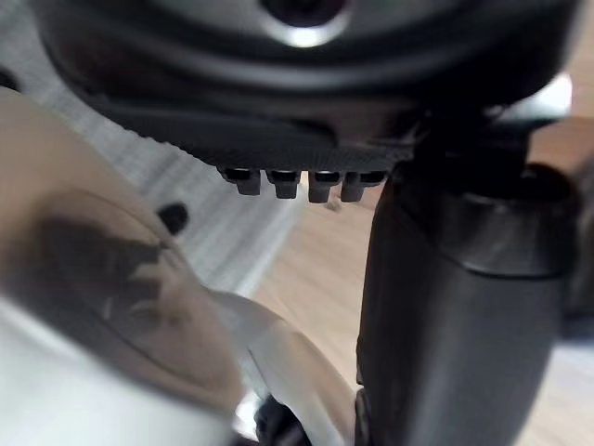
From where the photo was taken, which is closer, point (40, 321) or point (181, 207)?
point (40, 321)

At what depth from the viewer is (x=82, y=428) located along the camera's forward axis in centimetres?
8.6

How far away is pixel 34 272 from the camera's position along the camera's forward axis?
0.303 ft

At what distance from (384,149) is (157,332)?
11.2 cm

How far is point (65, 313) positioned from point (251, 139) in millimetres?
89

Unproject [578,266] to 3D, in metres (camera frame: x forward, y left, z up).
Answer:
(0.045, -0.044, -0.005)

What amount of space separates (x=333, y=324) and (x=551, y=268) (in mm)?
628

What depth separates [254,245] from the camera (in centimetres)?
85.8

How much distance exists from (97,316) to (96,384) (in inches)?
0.92

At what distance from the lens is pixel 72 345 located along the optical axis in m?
0.087

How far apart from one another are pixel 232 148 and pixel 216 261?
29.95 inches

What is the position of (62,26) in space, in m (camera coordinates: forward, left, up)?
(0.048, 0.044, 0.037)

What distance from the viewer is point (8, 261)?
8.8 centimetres

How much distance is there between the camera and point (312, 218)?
31.43 inches

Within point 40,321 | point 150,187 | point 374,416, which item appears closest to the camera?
point 374,416

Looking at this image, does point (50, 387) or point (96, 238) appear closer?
point (50, 387)

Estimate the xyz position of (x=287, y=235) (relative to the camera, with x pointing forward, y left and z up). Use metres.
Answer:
(0.828, 0.064, 0.001)

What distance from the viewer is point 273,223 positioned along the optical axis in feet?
2.881

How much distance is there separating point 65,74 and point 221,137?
0.122 feet

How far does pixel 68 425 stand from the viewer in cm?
8.4

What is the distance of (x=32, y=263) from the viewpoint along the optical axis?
9.4 cm

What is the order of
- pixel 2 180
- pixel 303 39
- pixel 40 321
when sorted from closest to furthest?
pixel 303 39, pixel 40 321, pixel 2 180

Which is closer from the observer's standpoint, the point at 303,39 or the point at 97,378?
the point at 303,39
